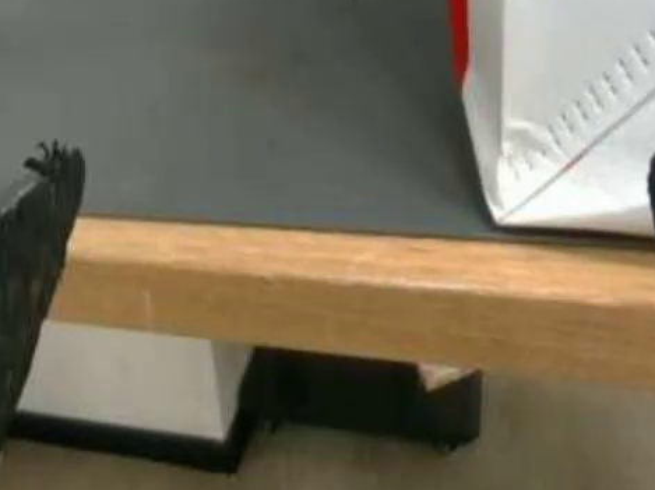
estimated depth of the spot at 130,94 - 362 millimeters
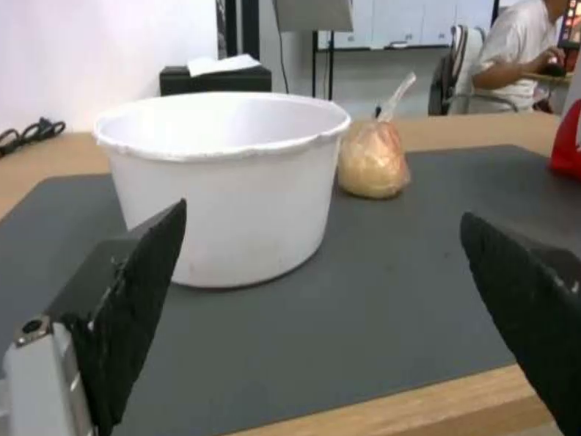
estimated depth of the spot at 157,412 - 205 millimeters
